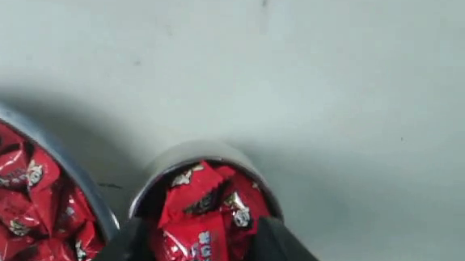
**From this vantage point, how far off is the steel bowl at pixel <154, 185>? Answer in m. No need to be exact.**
0.17 meters

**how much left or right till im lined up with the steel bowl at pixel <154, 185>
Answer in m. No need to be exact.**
0.02 meters left

